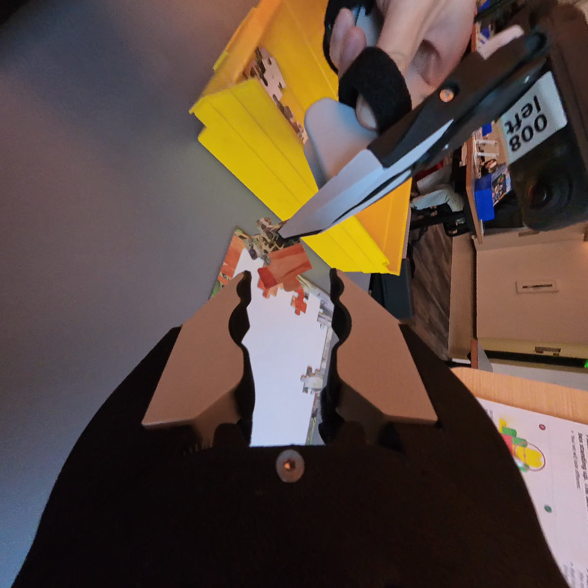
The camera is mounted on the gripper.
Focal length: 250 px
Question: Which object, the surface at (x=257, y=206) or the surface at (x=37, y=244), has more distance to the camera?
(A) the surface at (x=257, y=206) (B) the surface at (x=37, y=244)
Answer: A

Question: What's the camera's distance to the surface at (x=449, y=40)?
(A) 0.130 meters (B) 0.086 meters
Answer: A

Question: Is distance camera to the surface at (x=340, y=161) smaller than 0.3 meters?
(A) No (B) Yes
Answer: B

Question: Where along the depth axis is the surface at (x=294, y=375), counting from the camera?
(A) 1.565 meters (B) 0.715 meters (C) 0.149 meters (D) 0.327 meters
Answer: D

